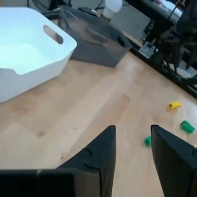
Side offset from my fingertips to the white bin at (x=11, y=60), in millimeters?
222 to the left

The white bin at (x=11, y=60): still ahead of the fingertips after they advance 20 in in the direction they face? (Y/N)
N

